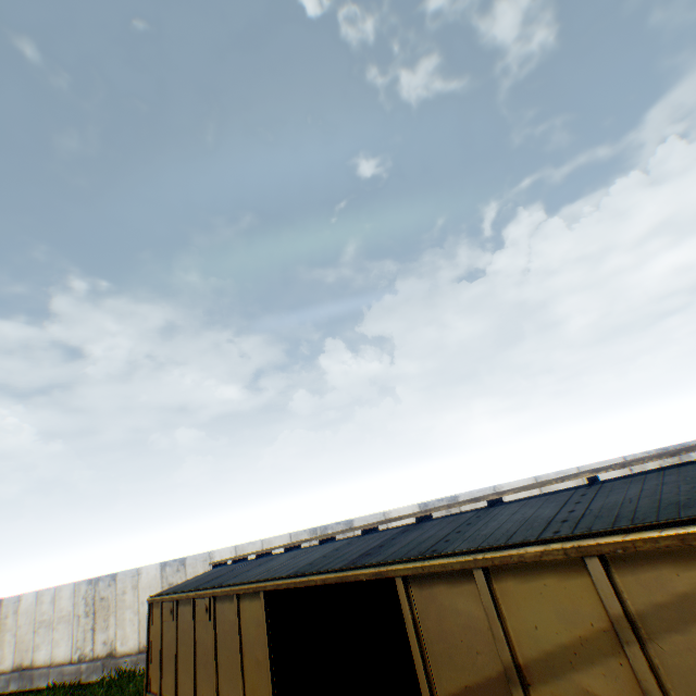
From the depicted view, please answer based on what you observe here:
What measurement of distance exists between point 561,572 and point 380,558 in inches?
72.3

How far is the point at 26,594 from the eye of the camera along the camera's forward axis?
1630 cm

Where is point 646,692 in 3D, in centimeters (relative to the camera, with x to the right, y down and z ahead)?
(174, 201, 203)

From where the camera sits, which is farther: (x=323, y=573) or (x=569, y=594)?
(x=323, y=573)

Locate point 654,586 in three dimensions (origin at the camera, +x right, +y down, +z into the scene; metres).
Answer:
(1.86, 1.45, 2.11)

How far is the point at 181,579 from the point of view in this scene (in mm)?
13766

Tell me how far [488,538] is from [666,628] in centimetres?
117

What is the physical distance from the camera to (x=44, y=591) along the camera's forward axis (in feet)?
52.5

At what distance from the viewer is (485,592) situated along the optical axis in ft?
9.04

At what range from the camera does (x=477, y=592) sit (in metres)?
2.84

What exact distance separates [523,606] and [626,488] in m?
1.38

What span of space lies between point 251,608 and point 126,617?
544 inches

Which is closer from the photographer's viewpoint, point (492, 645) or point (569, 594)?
point (569, 594)

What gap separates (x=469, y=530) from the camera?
3.55 meters

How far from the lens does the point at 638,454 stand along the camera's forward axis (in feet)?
32.4

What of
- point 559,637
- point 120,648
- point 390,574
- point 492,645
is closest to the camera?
point 559,637

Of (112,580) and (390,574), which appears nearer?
(390,574)

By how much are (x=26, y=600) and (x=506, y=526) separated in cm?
2324

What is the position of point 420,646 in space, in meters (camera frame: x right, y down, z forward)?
(0.64, 2.66, 3.10)

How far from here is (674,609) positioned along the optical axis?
6.67 ft

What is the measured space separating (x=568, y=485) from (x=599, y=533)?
9693mm

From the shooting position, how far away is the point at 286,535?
1277 cm

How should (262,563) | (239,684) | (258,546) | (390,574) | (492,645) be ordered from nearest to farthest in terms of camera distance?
1. (492,645)
2. (390,574)
3. (239,684)
4. (262,563)
5. (258,546)
